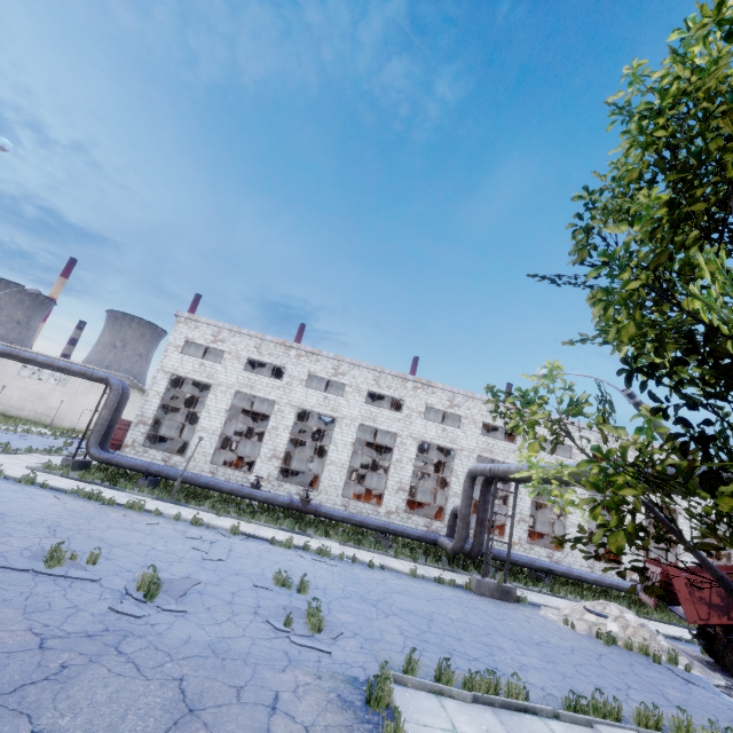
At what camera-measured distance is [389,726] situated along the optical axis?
496 cm

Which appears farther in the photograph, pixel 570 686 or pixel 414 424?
pixel 414 424

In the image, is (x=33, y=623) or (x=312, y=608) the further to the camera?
(x=312, y=608)

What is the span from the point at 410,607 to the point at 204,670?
726 cm

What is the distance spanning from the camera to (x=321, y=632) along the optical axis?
25.9 feet

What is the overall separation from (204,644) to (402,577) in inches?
394

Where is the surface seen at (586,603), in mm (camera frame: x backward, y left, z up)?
(-15039, -9047, -9705)

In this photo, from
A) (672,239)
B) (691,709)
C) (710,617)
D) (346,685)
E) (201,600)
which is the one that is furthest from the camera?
(710,617)

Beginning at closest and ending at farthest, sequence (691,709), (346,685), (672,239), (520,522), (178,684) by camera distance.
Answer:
(672,239)
(178,684)
(346,685)
(691,709)
(520,522)

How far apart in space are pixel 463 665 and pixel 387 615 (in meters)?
2.47

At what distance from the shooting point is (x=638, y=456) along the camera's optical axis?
15.8 ft

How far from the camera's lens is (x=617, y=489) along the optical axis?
3.76 metres

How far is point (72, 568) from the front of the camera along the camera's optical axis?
26.0ft

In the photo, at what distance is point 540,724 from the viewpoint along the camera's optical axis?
6500 mm

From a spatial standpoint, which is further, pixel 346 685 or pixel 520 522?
pixel 520 522

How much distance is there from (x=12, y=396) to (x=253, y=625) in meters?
52.6

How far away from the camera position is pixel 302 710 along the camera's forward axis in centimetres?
526

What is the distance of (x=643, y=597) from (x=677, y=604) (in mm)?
1632

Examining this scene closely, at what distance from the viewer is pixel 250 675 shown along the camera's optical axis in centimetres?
578

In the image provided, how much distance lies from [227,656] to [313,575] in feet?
20.0

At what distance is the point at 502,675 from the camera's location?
810cm

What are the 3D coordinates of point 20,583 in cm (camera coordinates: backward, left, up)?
(-675, 638, -400)

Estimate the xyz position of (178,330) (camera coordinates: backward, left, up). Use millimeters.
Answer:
(-26234, 13486, 2582)
